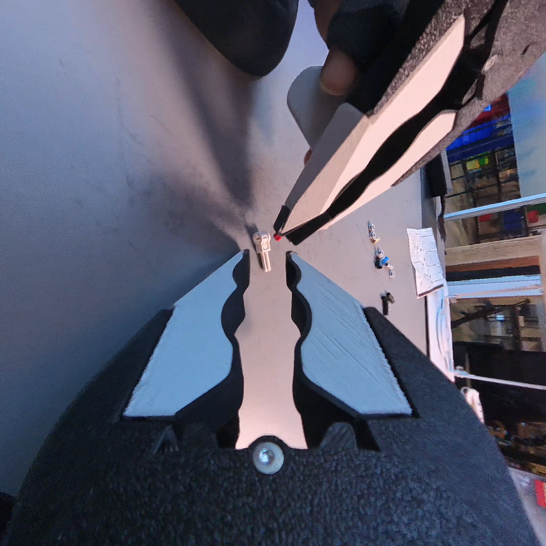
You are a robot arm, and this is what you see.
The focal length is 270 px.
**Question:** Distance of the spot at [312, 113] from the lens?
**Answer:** Roughly 133 millimetres

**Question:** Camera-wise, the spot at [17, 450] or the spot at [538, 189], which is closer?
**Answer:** The spot at [17, 450]

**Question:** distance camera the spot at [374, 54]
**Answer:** Roughly 110 millimetres

